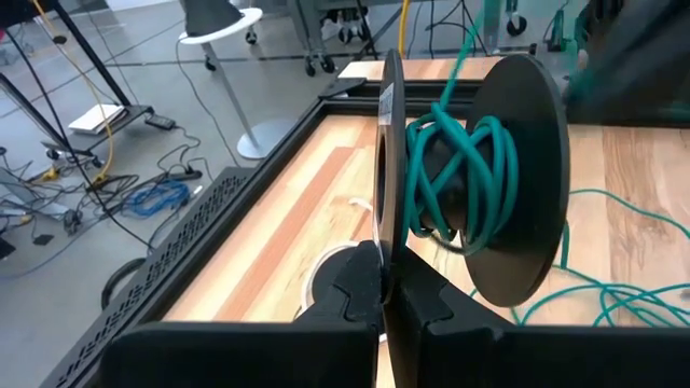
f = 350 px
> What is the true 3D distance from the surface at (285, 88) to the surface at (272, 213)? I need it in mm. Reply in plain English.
The surface at (285, 88) and the surface at (272, 213) sit about 2174 mm from each other.
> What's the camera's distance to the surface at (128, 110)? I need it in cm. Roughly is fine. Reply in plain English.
Relative to the camera, the surface at (128, 110) sits at a depth of 235 cm.
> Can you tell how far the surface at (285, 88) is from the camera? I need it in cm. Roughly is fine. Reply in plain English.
The camera sees the surface at (285, 88) at a depth of 241 cm.
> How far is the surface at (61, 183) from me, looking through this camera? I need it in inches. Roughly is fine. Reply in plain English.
The range from the camera to the surface at (61, 183) is 84 in.
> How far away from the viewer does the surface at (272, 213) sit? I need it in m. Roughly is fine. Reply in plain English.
From the viewpoint of this photo, the surface at (272, 213) is 0.40 m away.
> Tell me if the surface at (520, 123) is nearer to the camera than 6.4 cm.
No.
